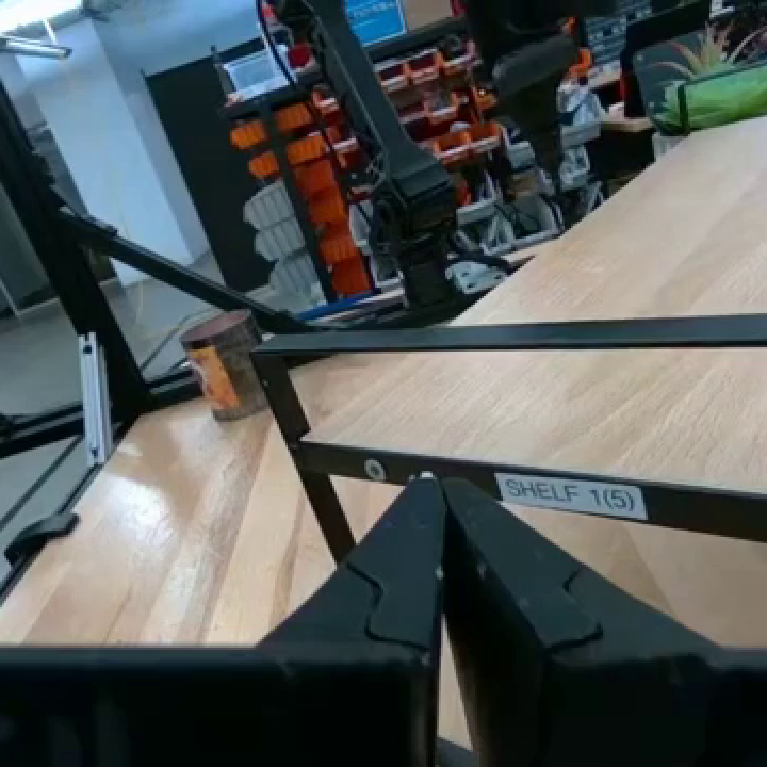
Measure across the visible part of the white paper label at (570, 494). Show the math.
True span ≈ 3.6 cm
Edges: (500, 486), (644, 504)
Span in the image = √((644 - 500)² + (504 - 486)²) = 145 px
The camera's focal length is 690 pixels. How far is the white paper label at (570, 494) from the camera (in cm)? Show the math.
Distance from the camera = focal length × true span / span in the image = 690 × 3.6 / 145 = 17.1 cm
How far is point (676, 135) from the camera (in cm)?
60.6
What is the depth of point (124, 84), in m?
5.110
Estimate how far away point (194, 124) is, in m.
4.672
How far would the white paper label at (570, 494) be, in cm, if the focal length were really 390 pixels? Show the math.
Distance from the camera = focal length × true span / span in the image = 390 × 3.6 / 145 = 9.7 cm
